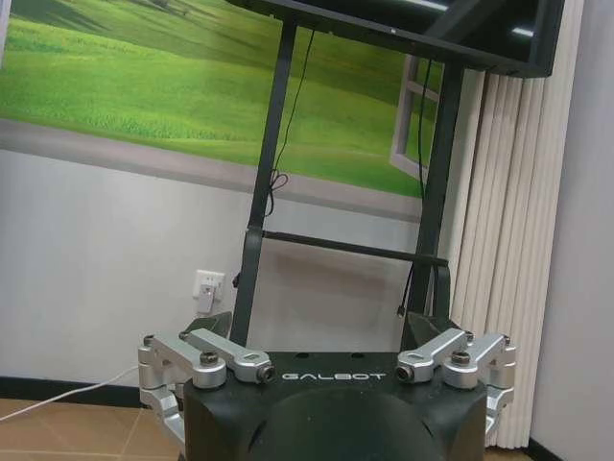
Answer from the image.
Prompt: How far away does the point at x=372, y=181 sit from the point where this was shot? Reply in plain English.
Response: The point at x=372, y=181 has a depth from the camera of 1237 mm.

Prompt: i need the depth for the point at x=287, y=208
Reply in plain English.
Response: Seen from the camera, the point at x=287, y=208 lies at a depth of 1188 mm.

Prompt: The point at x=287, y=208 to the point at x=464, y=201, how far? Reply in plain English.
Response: Straight-line distance, the point at x=287, y=208 to the point at x=464, y=201: 550 mm.

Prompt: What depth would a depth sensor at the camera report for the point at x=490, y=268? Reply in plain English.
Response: The camera sees the point at x=490, y=268 at a depth of 1167 mm.

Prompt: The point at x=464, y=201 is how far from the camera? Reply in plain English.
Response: The camera sees the point at x=464, y=201 at a depth of 1153 mm.

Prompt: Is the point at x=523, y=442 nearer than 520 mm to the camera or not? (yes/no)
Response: No.

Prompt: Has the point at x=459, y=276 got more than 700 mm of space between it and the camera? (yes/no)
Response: Yes.

